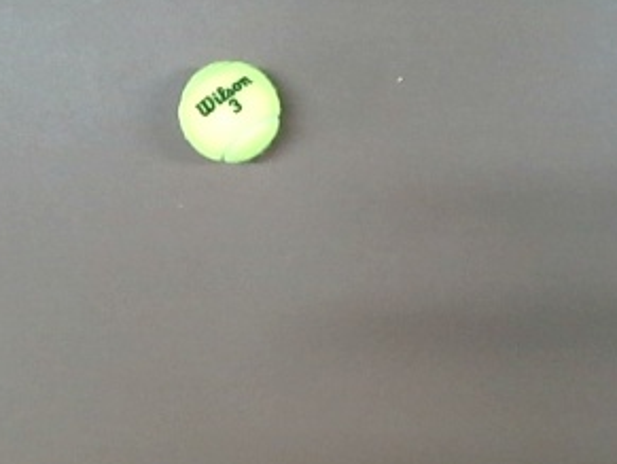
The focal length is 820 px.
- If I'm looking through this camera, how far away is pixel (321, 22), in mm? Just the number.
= 592
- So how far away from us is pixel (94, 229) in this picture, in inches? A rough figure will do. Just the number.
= 24
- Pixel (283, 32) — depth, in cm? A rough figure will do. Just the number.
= 59
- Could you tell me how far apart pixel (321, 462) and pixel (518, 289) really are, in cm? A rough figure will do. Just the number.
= 20
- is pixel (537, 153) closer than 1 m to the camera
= Yes
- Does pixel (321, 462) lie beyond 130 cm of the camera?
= No
